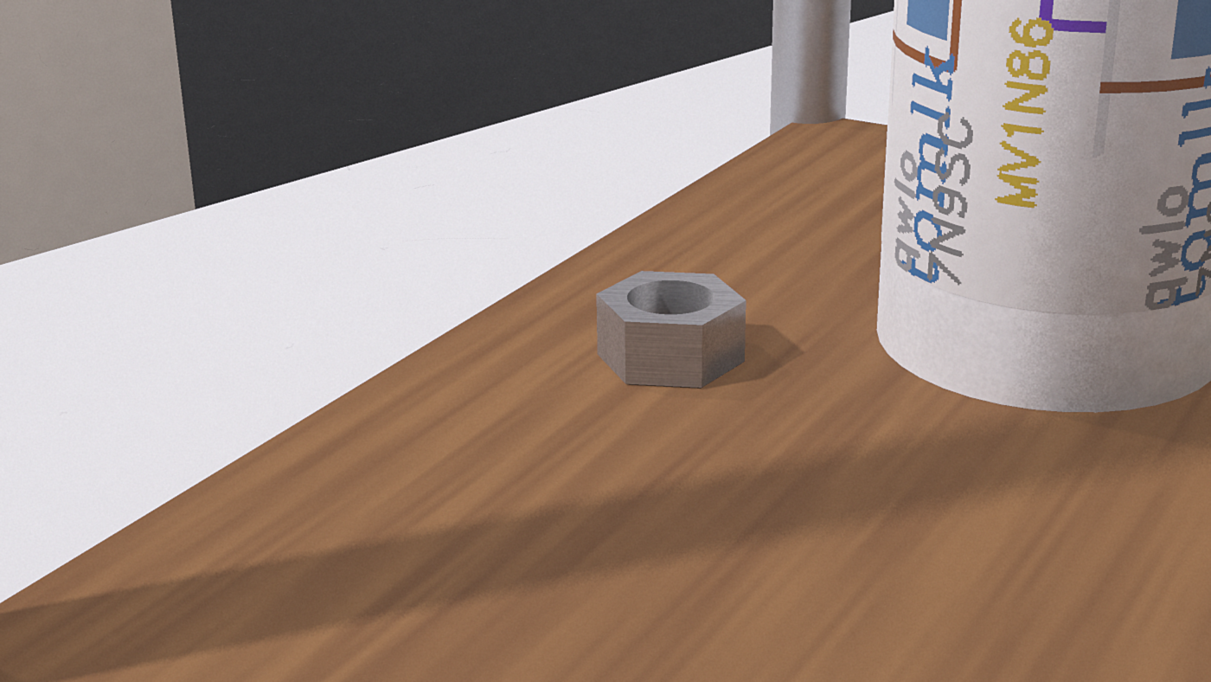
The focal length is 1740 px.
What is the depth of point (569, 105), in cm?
43.6
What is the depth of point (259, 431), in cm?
27.6
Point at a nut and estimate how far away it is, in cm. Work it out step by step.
Position in the image: (670, 337)
Edges: (597, 326), (745, 332)
Size in the image = sqrt((745 - 597)^2 + (332 - 326)^2) = 148 px
Real size: about 2.2 cm
Depth = focal length * real size / size in the image = 1740 * 2.2 / 148 = 25.9 cm
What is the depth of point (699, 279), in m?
0.263
